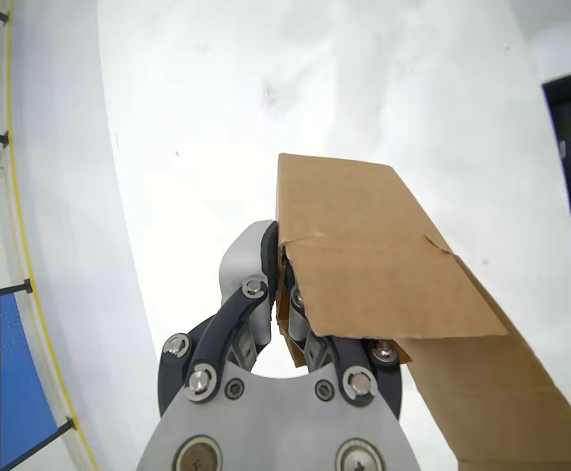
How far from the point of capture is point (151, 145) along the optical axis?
347 mm

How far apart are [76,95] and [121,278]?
129.2 cm

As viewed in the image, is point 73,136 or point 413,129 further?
point 73,136

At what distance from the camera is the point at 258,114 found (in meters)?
0.281

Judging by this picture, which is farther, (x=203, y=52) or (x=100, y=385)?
(x=100, y=385)

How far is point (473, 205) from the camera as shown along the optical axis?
21.1cm

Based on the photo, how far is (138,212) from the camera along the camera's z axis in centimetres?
37.2

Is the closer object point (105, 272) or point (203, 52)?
point (203, 52)

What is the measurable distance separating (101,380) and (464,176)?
2.351 metres

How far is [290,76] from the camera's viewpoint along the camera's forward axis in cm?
26.3

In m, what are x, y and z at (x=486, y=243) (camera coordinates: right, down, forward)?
(0.217, 0.002, 0.211)

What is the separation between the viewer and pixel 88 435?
1.776m

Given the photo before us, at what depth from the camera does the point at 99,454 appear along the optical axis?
176.6 cm

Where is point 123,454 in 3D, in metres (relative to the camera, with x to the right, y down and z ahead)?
(-1.297, 1.793, 1.597)

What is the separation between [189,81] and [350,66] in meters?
0.235

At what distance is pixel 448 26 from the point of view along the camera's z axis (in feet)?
0.655

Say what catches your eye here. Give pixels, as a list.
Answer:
- carton [365, 249]

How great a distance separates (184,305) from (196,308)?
1.02 inches
